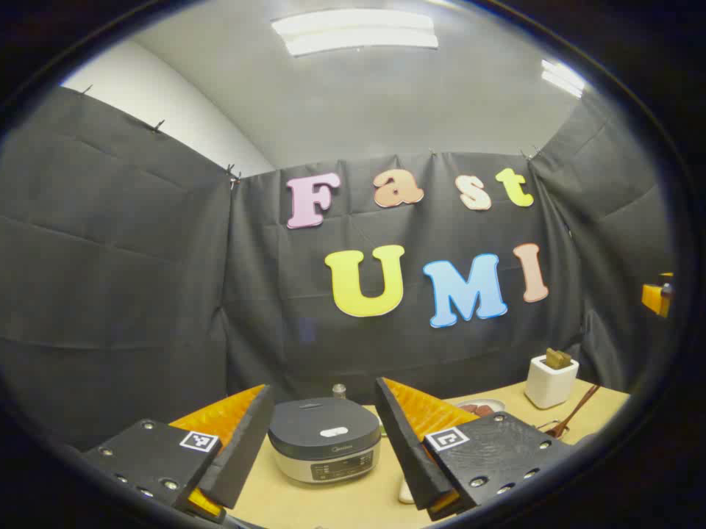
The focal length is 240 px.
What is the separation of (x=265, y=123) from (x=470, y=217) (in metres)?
2.452

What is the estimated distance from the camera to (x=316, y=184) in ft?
3.919

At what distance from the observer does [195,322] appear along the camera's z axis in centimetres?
81.7

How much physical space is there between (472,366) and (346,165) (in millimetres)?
1317

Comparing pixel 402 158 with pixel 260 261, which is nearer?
pixel 260 261

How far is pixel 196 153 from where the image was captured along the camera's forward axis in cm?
99.3

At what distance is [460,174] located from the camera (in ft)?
3.674

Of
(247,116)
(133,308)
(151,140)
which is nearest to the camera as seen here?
(133,308)

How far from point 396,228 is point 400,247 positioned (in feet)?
0.367

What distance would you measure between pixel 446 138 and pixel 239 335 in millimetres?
3004

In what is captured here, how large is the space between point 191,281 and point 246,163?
6.714 feet

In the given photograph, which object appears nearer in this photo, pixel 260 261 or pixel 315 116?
pixel 260 261

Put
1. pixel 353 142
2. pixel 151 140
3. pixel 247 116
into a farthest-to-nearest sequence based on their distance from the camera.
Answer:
pixel 353 142 → pixel 247 116 → pixel 151 140

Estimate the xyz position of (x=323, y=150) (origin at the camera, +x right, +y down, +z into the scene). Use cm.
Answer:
(-34.0, -167.9, 269.2)

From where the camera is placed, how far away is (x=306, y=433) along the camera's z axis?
0.304m

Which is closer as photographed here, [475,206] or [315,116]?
[475,206]

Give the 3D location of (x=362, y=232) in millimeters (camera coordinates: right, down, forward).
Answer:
(44, -167, 1076)

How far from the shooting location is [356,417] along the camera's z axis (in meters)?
0.373

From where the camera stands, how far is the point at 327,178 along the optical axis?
1.191m

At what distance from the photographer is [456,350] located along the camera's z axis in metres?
0.871

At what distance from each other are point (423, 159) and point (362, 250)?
2.392 ft

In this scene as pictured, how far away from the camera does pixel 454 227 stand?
40.55 inches

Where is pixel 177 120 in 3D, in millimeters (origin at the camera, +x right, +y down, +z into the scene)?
(-1334, -1336, 1130)
